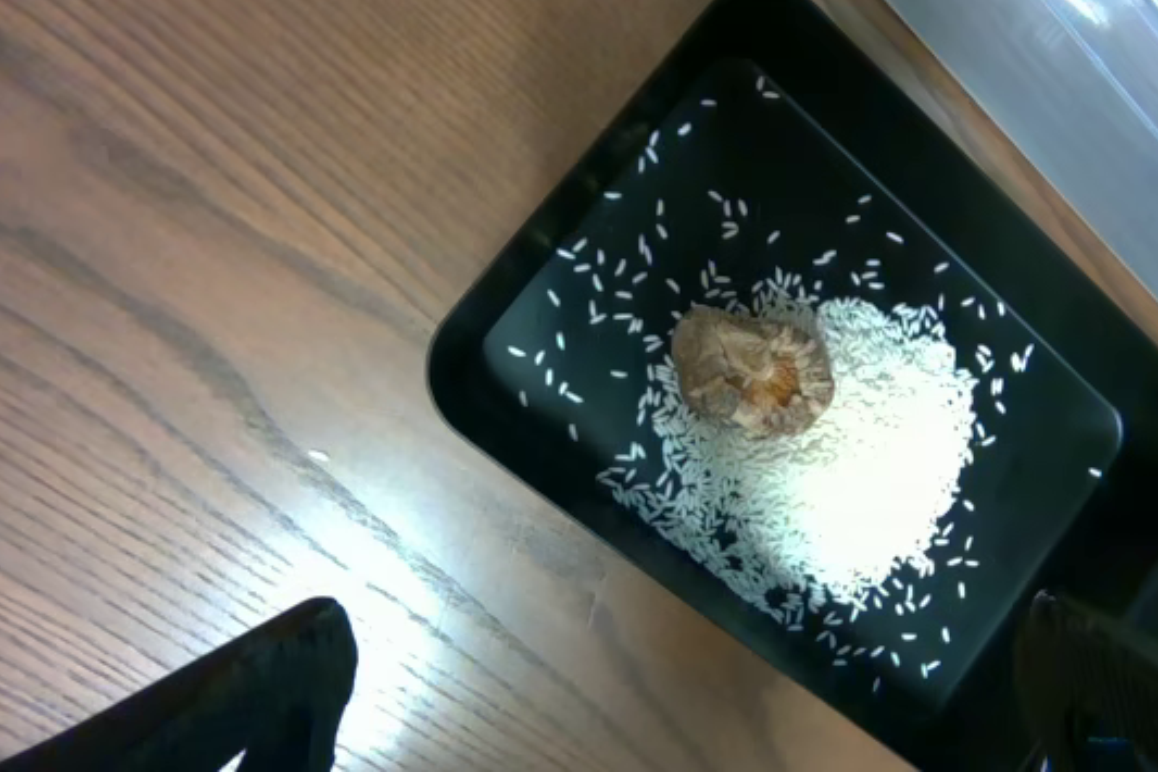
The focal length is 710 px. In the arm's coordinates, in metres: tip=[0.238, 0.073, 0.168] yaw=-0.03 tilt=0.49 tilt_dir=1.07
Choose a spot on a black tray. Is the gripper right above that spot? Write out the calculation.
Black tray: pixel (800, 148)
Spot straight below the gripper: (572, 460)
Gap right in the image ≈ 0.089 m
Gap up in the image ≈ 0.124 m
Image right, in the arm's axes = (cos(yaw), sin(yaw)) = (cos(-0.03), sin(-0.03)) = (1.000, -0.030)
Image up, in the arm's axes = (-sin(yaw), cos(yaw)) = (0.030, 1.000)
Move = gap right · image right + gap up · image up = 0.089 · (1.000, -0.030) + 0.124 · (0.030, 1.000) = (0.093, 0.121) m
Goal = tip + move = (0.238, 0.073) + (0.093, 0.121) = (0.331, 0.194) m
Distance to move = √(0.093² + 0.121²) = 0.153 m
Lined up (within 0.02 m)? 0.153 ≥ 0.02, so no
